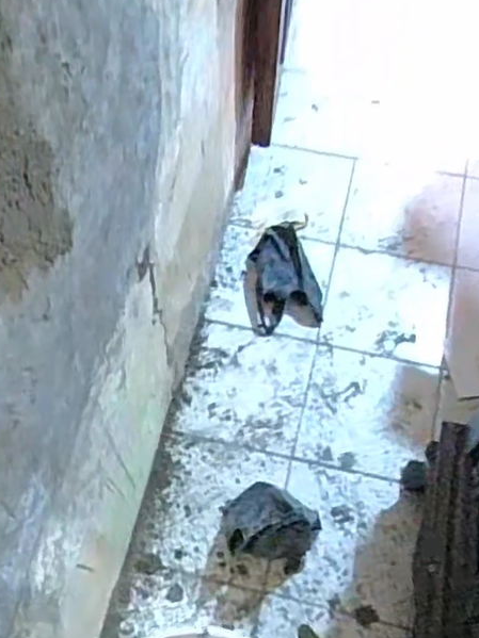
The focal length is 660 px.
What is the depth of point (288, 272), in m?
1.651
